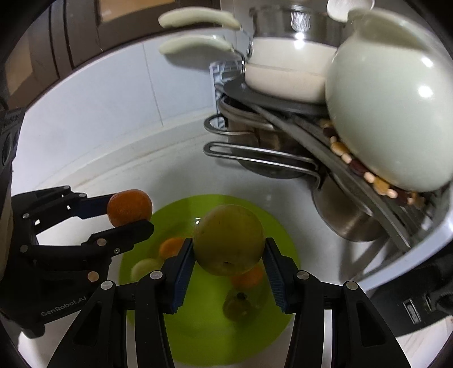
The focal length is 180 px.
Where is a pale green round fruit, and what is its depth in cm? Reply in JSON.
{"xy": [228, 238], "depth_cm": 9.5}
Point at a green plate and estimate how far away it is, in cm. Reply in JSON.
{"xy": [202, 337], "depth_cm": 13.7}
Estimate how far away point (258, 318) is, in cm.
14.7
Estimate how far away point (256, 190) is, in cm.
27.6
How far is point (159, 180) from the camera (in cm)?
30.5
